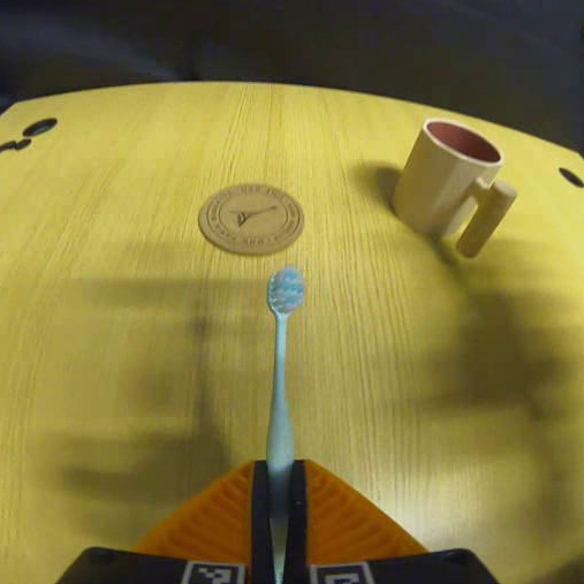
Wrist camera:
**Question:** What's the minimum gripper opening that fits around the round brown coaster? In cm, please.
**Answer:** approx. 9.0 cm

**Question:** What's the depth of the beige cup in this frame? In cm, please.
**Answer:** approx. 26.5 cm

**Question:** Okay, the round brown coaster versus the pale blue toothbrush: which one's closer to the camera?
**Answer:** the pale blue toothbrush

